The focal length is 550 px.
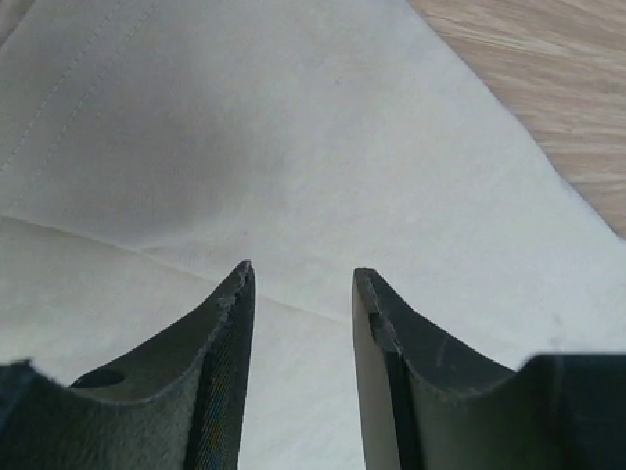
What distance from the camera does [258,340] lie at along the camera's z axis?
0.671 ft

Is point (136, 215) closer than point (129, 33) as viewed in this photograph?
No

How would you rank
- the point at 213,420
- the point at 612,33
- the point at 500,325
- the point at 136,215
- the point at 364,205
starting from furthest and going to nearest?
the point at 500,325 > the point at 612,33 > the point at 364,205 > the point at 136,215 > the point at 213,420

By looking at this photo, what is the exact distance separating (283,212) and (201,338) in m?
0.10

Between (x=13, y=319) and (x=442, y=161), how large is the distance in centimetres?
15.9

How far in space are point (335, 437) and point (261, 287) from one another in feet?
0.35

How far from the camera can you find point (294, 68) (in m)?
0.16

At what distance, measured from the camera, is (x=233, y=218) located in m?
0.17

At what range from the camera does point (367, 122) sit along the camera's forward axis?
18.7cm

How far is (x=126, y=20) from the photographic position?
0.13 metres

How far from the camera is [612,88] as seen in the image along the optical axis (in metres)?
0.28

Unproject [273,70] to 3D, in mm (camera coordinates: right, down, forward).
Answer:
(-12, -49, 158)

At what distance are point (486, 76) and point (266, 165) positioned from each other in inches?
4.16

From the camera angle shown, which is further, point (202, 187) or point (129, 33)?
point (202, 187)

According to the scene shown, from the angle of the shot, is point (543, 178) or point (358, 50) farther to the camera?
point (543, 178)

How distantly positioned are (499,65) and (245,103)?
11.8 cm

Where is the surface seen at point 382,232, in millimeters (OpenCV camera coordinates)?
(28, -1, 217)

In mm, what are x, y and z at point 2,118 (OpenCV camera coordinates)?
(-72, -27, 125)

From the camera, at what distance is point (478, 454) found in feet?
0.16

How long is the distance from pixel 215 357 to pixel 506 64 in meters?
0.19

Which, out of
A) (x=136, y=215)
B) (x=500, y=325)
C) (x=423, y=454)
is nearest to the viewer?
(x=423, y=454)

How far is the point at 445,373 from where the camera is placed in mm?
74

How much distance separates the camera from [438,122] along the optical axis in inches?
8.11
